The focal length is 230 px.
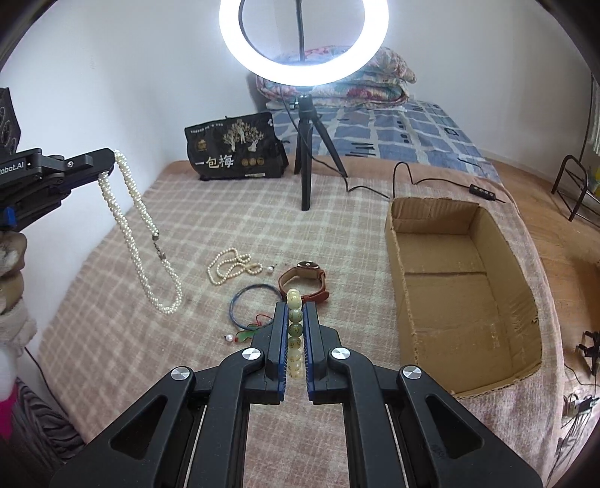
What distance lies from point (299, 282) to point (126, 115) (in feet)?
2.056

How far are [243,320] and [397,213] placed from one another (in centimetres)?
25.5

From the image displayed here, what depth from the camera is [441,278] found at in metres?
0.262

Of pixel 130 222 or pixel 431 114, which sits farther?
pixel 431 114

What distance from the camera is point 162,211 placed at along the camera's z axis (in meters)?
0.467

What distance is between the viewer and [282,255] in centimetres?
33.2

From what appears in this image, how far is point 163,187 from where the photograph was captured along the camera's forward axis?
1.820ft

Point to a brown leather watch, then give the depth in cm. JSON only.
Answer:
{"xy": [308, 282], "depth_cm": 29.8}

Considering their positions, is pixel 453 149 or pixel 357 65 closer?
pixel 357 65

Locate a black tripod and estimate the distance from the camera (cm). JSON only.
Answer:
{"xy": [306, 158], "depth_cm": 37.6}

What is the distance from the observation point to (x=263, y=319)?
0.267m

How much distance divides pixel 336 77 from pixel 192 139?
36.7cm

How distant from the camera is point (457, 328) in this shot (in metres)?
0.212

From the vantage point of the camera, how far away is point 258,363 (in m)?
0.073

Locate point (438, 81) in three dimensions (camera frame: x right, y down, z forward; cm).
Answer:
(89.4, -104.3, 93.7)

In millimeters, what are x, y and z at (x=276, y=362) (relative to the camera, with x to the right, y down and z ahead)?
(-6, 38, 72)

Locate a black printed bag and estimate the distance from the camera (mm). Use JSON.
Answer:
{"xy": [236, 150], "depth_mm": 464}

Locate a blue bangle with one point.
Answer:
[251,304]

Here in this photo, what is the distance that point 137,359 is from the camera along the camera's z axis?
0.239 metres

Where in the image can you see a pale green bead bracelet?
[294, 330]

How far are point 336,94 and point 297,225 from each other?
0.865 meters

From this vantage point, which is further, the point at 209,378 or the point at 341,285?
the point at 341,285

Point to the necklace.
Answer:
(141, 240)
